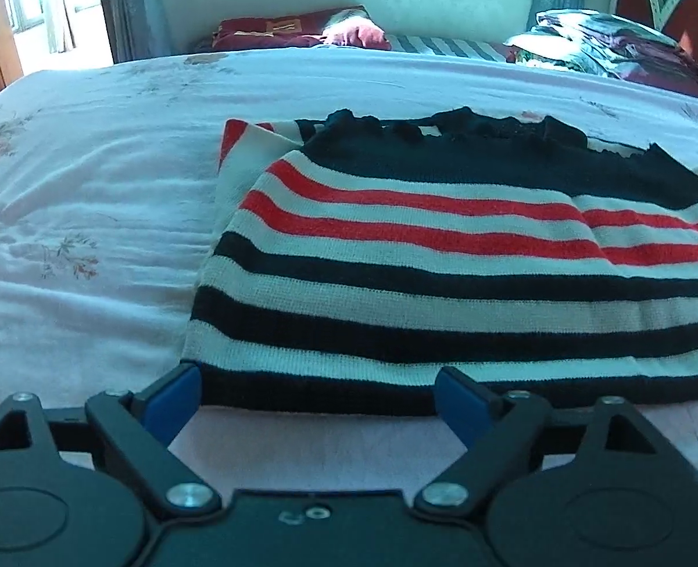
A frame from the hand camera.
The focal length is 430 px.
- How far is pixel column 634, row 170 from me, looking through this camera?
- 32.1 cm
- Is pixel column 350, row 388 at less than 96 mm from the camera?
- no
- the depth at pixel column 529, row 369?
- 18.9 cm
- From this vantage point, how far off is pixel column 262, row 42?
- 127.1 cm
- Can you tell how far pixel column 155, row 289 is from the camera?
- 22.7 cm
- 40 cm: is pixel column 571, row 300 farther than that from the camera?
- no
